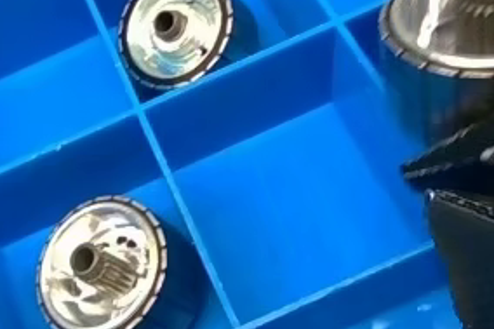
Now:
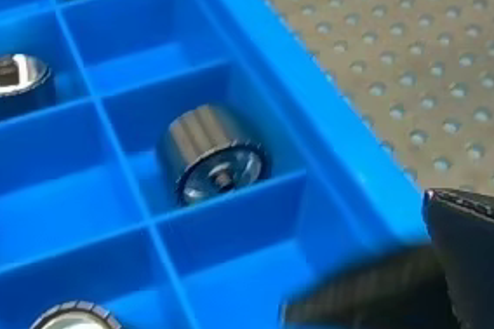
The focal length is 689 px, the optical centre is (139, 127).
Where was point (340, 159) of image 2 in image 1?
out of view
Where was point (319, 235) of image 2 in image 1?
out of view
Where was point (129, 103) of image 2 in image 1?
out of view
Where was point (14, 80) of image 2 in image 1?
out of view
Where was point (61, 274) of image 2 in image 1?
out of view
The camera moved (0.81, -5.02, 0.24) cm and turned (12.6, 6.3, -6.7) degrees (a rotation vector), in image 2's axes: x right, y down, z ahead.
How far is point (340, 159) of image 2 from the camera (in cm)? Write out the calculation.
In image 1: out of view, so can't triangulate
Depth by eye ≈ 19.1 cm
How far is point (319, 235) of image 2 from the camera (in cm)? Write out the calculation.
In image 1: out of view, so can't triangulate
Depth by eye ≈ 21.2 cm
